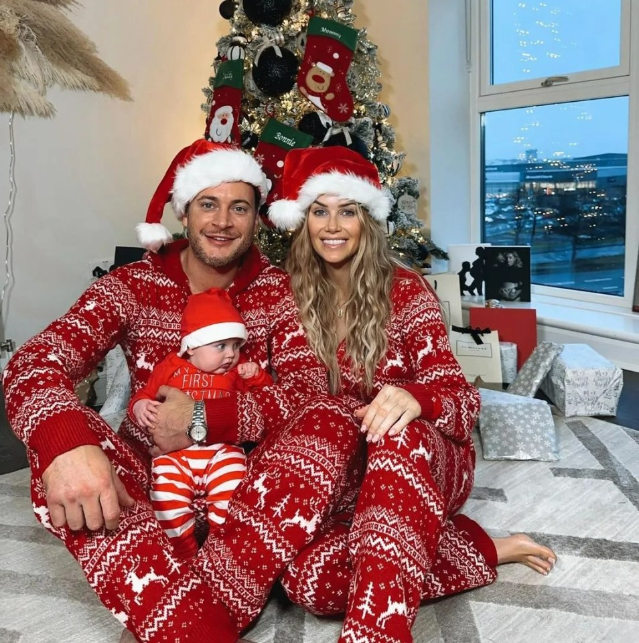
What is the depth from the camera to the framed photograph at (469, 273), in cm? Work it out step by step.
Opposite edges: (469, 244), (469, 295)
Physical size across the view ≈ 25.8 cm
Size in the image = 295 - 244 = 51 px
Focal length ≈ 690 px
Distance = focal length * physical size / size in the image = 690 * 25.8 / 51 = 349.1 cm
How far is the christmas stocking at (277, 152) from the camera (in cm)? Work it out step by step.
Opposite edges: (309, 135), (267, 202)
Physical size across the view ≈ 33.0 cm
Size in the image = sqrt((309 - 267)^2 + (202 - 135)^2) = 79 px
Distance = focal length * physical size / size in the image = 690 * 33.0 / 79 = 288.2 cm
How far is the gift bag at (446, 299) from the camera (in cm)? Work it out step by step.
Opposite edges: (438, 273), (461, 326)
Physical size across the view ≈ 25.9 cm
Size in the image = sqrt((461 - 438)^2 + (326 - 273)^2) = 58 px
Distance = focal length * physical size / size in the image = 690 * 25.9 / 58 = 308.1 cm
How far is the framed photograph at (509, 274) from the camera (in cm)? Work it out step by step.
Opposite edges: (508, 246), (508, 302)
Physical size across the view ≈ 27.4 cm
Size in the image = 302 - 246 = 56 px
Distance = focal length * physical size / size in the image = 690 * 27.4 / 56 = 337.6 cm
